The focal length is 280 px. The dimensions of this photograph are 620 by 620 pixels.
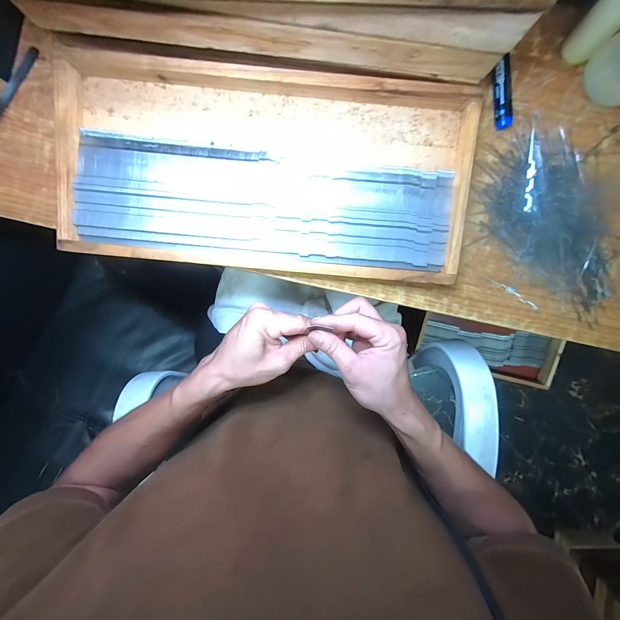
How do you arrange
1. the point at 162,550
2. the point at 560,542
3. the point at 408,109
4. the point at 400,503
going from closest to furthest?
the point at 162,550 < the point at 400,503 < the point at 408,109 < the point at 560,542

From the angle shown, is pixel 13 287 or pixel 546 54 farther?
pixel 13 287

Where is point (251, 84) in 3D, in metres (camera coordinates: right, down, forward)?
(-0.060, -0.229, 0.281)

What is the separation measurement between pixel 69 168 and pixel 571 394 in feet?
5.30

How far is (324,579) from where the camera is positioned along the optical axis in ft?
0.57

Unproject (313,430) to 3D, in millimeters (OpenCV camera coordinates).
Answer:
(4, 138, 315)

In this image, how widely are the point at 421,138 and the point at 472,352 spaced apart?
34.3cm

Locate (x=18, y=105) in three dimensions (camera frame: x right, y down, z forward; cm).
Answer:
(-31.7, -22.3, 30.1)

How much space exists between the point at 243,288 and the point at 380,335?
293 millimetres

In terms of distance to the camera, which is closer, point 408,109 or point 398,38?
point 398,38

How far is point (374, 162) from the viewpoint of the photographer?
0.30 meters

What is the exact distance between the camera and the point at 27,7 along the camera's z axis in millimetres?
241

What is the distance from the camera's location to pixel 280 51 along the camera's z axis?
0.865 ft

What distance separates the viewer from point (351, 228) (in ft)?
1.02

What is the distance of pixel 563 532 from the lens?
3.822ft

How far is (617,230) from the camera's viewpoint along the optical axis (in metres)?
0.32

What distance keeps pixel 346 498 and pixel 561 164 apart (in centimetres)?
41.1

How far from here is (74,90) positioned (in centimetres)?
28.6

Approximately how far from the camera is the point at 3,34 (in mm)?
279

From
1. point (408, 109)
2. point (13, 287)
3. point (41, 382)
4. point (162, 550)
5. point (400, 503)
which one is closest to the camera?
point (162, 550)

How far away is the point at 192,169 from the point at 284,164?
10.0 cm

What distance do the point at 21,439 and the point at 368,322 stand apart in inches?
48.92
